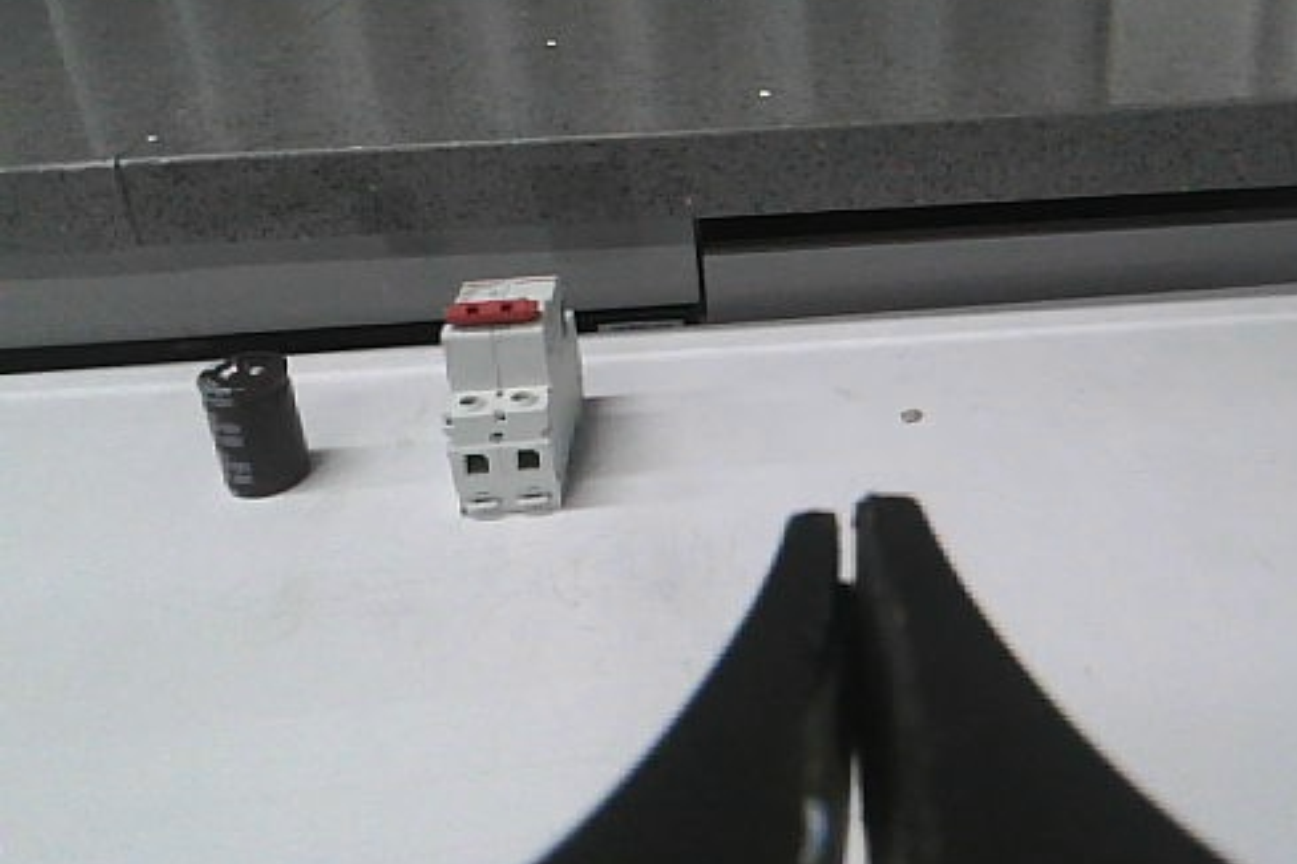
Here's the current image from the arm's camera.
How big is the black capacitor along its longest side?
Approximately 5 centimetres

What's the distance between the red switch at pixel (x=495, y=315) and the black capacitor at pixel (x=253, y=426)?
Approximately 10 centimetres

